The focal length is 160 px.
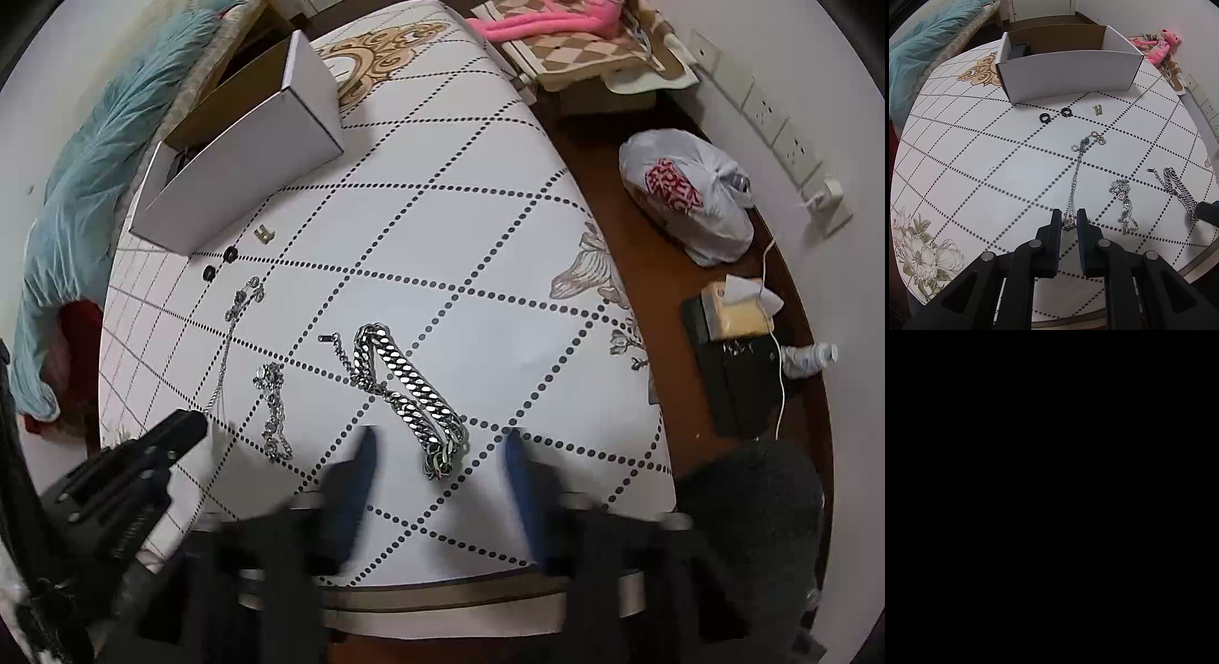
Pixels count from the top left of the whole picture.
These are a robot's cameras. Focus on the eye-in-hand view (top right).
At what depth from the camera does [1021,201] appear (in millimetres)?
153

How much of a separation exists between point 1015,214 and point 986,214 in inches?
1.31

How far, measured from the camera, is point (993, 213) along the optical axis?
0.489 feet

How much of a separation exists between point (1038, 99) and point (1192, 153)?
24.1 centimetres

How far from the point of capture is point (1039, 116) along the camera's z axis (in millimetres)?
185

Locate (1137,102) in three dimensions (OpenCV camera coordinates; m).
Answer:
(0.122, -0.095, 0.196)

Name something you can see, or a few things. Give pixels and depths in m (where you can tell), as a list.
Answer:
- charm bracelet (1125, 203)
- gold clasp (1098, 109): 0.188 m
- white box (1066, 73): 0.167 m
- table (970, 157): 0.174 m

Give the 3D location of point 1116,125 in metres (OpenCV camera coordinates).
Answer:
(0.078, -0.051, 0.181)

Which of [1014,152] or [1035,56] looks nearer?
[1035,56]

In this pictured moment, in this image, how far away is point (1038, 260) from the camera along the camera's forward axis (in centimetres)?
6.4

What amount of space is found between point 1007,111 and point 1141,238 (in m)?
0.222

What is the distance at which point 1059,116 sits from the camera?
188 millimetres

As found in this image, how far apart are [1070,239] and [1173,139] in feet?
0.627

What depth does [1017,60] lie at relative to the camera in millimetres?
136

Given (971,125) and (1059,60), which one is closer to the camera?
(1059,60)

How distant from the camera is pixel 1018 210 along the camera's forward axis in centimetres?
14.9

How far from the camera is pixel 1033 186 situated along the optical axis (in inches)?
6.21

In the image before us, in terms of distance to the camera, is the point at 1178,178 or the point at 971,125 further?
the point at 971,125
